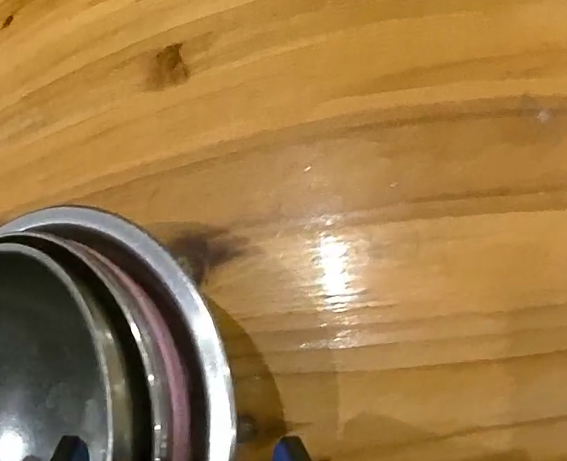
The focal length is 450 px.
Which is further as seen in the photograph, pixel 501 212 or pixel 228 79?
pixel 228 79

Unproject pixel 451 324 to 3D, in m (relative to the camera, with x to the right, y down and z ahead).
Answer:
(0.062, 0.030, 0.153)

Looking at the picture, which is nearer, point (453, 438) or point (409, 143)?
point (453, 438)

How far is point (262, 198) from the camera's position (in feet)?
0.607

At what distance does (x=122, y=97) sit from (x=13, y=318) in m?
0.142

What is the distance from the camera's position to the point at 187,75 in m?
0.219

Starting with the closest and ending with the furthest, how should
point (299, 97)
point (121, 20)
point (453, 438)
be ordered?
point (453, 438) < point (299, 97) < point (121, 20)

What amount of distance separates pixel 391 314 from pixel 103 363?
0.102m

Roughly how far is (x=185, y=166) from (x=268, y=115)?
0.044 meters

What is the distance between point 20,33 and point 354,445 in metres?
0.355

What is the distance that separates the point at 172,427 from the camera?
10.3cm

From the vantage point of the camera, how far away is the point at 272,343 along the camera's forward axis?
0.164 metres

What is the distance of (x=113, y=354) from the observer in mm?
102

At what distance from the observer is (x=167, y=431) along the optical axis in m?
0.101

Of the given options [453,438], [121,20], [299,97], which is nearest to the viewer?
[453,438]

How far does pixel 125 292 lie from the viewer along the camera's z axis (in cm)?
11.5

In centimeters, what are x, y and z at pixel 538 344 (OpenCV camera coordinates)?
(9.6, 3.5, 14.3)

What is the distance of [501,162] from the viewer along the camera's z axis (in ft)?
0.552

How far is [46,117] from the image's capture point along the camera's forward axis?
238 mm

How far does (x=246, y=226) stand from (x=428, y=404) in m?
0.098

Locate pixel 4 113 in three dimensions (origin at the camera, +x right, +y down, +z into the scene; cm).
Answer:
(-17.9, -8.9, 25.3)

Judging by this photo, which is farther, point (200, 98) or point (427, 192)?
point (200, 98)

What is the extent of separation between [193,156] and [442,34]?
0.135 m
